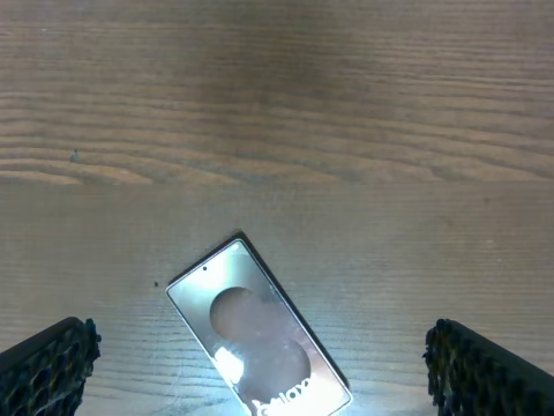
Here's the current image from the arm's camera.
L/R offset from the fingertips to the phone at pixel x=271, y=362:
right: 0.8 centimetres
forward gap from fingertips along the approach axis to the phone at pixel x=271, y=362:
14.8 centimetres
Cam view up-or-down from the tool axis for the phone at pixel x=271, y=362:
down
